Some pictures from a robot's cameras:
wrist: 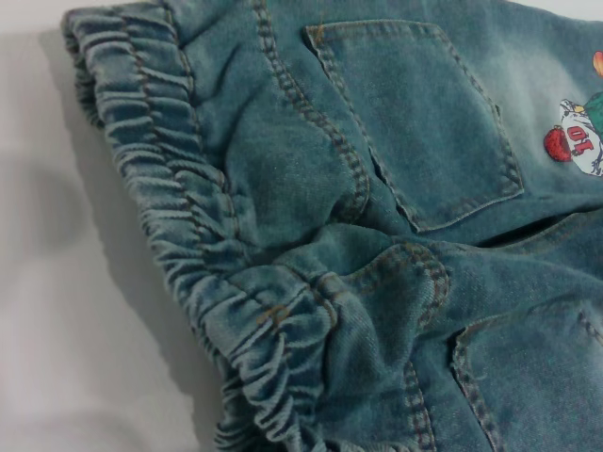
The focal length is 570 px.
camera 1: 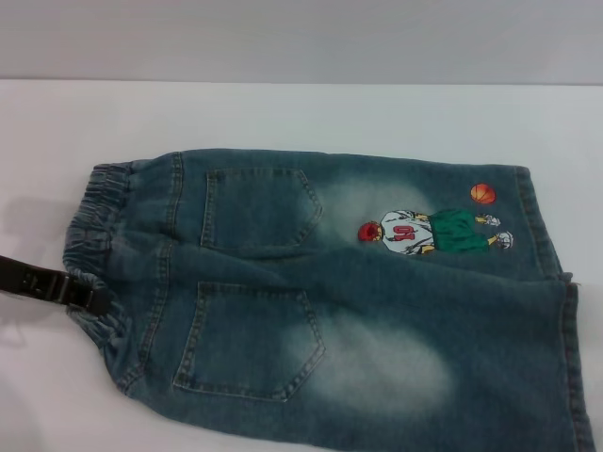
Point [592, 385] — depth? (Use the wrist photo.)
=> 27.6 cm
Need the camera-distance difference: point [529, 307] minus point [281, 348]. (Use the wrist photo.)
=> 6.5 cm
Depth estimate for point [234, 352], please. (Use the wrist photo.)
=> 17.7 cm
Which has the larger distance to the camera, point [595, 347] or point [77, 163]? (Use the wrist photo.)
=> point [595, 347]
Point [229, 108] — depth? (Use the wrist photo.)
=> 22.3 cm
